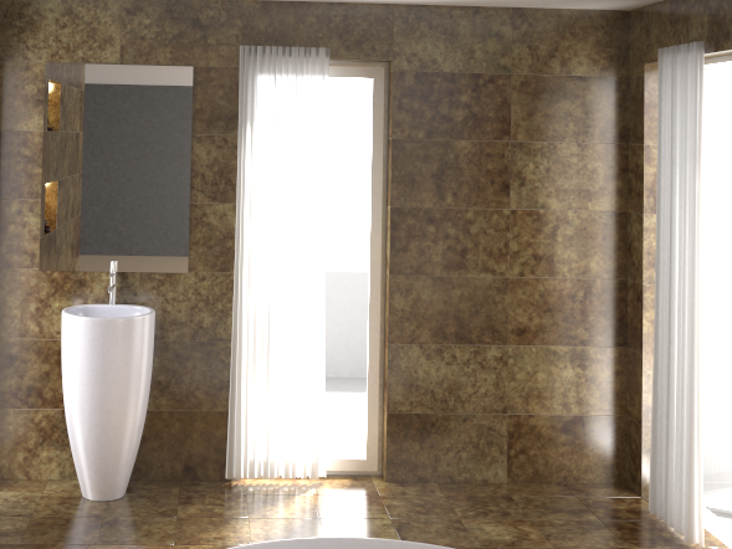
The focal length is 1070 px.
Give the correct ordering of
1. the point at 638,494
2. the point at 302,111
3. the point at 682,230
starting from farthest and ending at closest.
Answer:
the point at 638,494, the point at 302,111, the point at 682,230

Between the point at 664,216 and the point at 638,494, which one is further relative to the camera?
the point at 638,494

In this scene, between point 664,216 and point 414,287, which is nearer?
point 664,216

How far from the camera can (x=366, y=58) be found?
558cm

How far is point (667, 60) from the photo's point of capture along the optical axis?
17.1ft

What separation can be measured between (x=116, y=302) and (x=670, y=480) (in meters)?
2.80

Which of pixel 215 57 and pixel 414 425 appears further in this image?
pixel 414 425

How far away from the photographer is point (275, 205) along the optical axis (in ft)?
18.3

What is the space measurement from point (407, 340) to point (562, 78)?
1611 mm

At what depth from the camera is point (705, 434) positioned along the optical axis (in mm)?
5764

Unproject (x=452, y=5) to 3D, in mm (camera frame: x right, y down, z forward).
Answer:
(468, -1420, 5613)

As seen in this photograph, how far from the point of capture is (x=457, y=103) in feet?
18.6

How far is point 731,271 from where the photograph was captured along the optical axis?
561cm

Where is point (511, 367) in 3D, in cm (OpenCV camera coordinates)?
(75, 46, 590)

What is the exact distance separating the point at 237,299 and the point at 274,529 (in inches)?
45.1

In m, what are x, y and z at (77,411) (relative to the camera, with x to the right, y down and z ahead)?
(-1.38, 0.65, 5.22)

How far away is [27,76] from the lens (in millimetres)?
5348

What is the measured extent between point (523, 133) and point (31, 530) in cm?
311

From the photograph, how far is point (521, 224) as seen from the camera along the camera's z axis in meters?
5.81

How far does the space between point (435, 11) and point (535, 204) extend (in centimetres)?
115

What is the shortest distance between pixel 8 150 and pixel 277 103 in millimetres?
1419

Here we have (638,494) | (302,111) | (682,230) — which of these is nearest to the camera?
(682,230)

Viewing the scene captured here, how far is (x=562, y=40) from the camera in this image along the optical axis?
5718 mm
